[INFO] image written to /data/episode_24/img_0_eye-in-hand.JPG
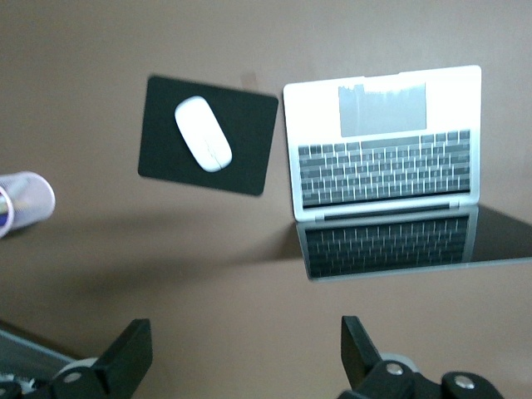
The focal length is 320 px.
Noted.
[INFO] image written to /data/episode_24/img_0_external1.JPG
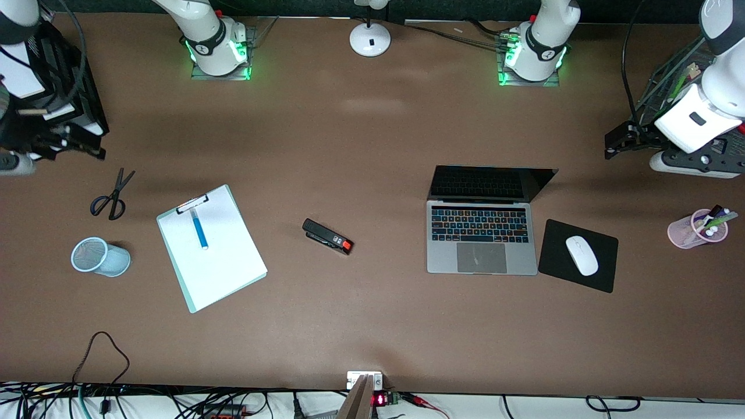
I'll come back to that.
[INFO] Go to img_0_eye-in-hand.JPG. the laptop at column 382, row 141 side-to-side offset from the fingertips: right 0.189 m
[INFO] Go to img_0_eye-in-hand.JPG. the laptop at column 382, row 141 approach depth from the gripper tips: 0.355 m
